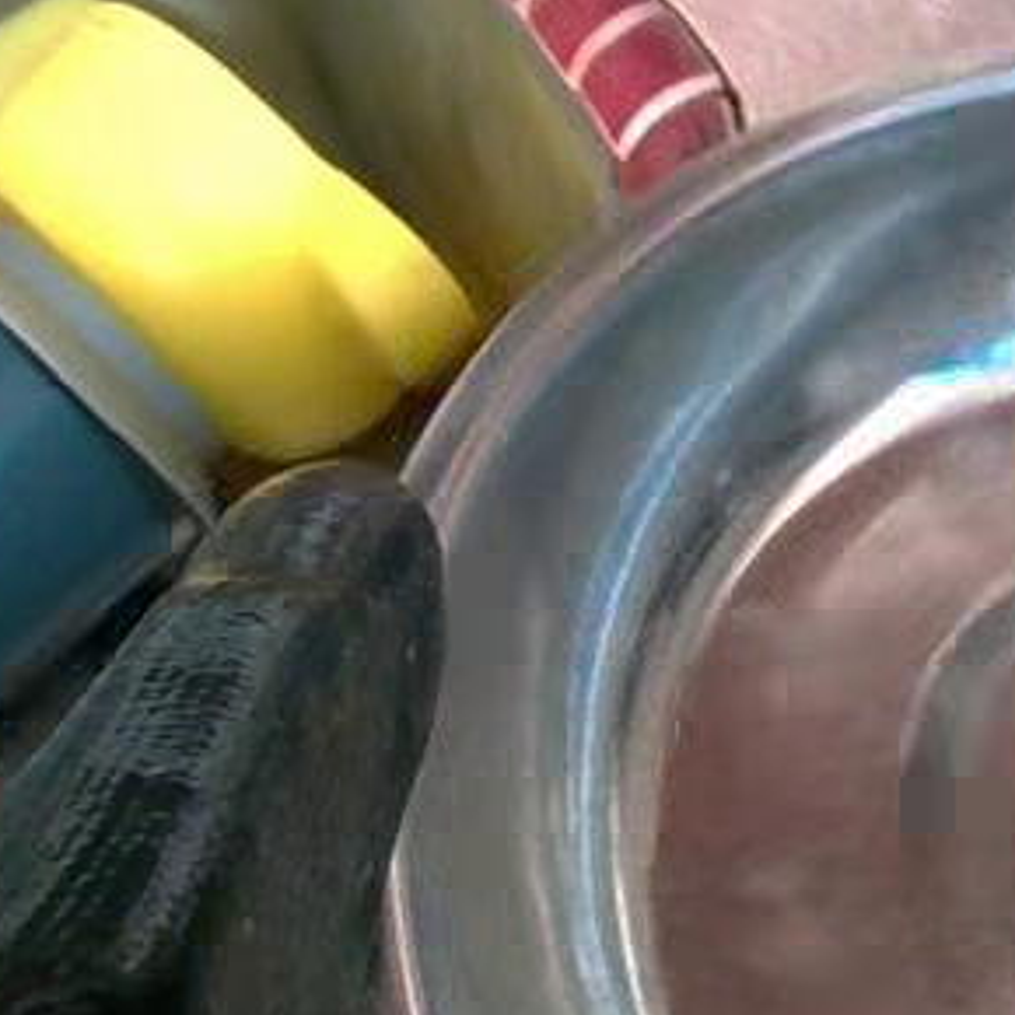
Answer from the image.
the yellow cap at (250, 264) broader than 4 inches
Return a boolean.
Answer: false
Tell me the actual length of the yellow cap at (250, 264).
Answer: I make the yellow cap at (250, 264) about 9.8 centimeters.
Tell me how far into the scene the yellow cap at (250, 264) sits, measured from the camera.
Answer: 26.8 centimeters or so.
